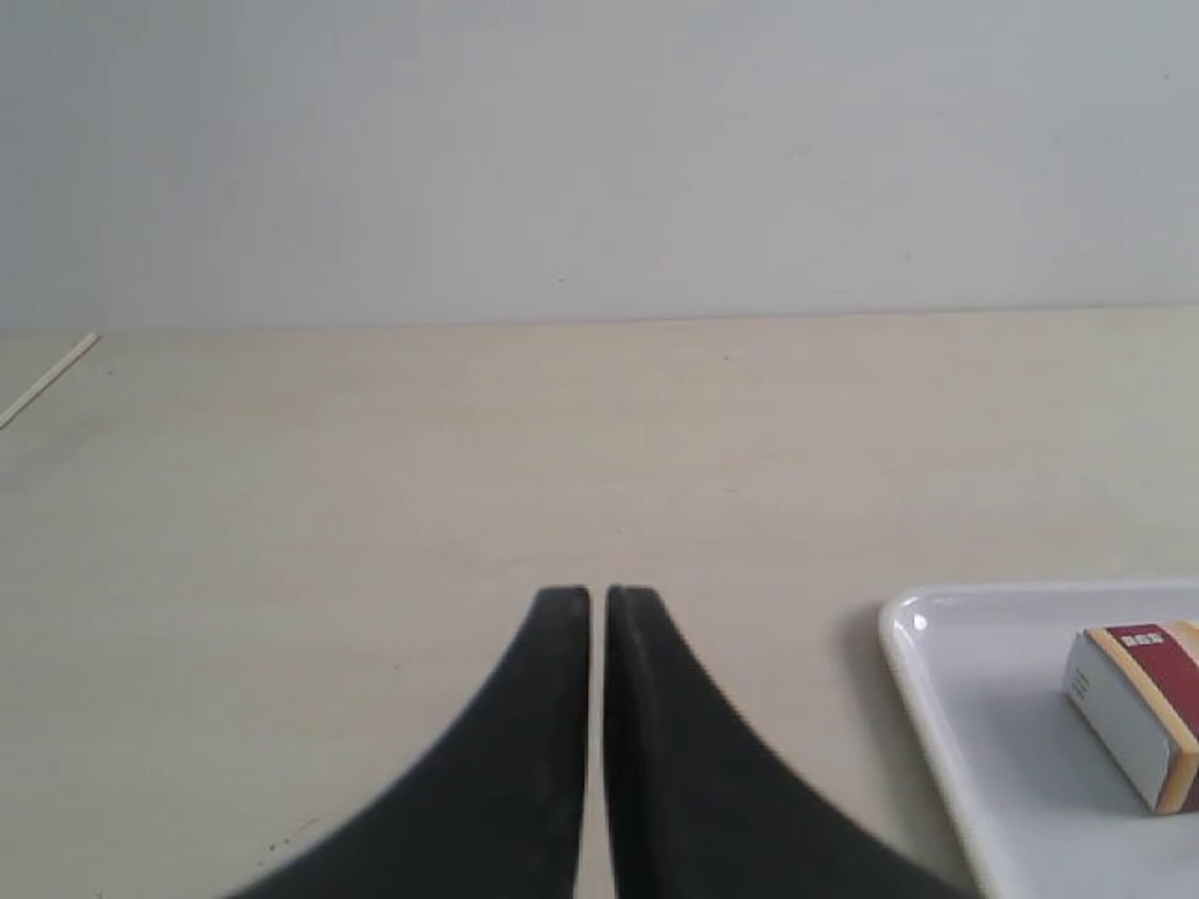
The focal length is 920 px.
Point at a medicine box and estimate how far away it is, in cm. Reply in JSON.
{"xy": [1139, 710], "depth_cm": 30.9}
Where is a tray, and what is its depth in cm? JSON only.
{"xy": [956, 722], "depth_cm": 35.2}
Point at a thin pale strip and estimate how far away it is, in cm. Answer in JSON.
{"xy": [47, 379], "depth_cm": 64.0}
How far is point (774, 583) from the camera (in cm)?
42.7
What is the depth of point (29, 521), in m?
0.49
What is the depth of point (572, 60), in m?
0.60
